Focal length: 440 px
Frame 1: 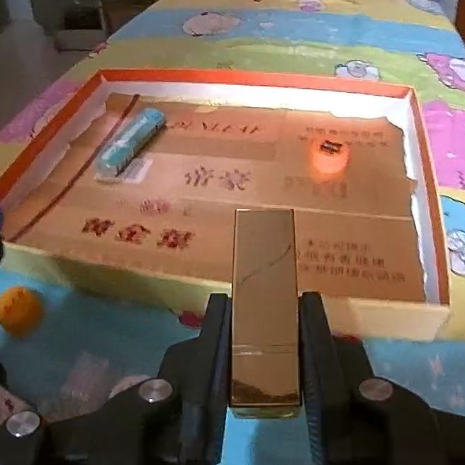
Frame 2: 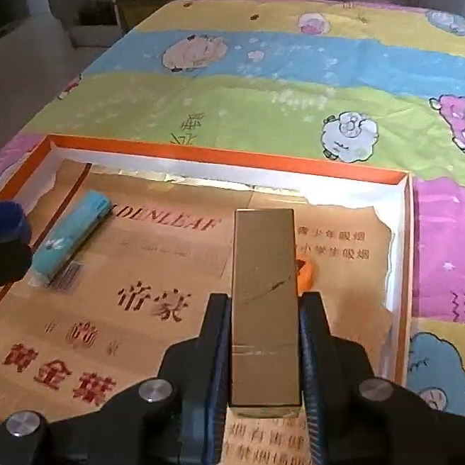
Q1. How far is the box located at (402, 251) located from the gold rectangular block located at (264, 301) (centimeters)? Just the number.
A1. 16.3

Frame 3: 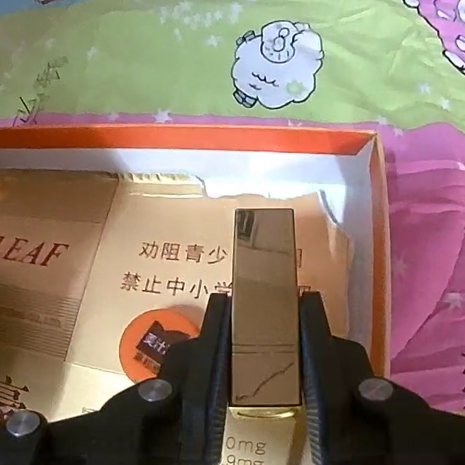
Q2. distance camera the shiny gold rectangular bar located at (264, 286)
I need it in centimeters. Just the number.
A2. 11.6

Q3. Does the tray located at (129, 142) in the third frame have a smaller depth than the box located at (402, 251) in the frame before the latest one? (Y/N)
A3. Y.

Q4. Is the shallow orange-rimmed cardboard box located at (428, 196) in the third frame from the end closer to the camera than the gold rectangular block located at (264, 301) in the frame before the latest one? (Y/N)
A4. N.

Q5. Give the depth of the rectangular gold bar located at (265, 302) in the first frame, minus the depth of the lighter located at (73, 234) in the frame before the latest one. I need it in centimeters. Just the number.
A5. -17.4

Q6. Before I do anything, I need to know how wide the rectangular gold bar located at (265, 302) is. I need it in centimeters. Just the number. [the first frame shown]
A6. 1.7

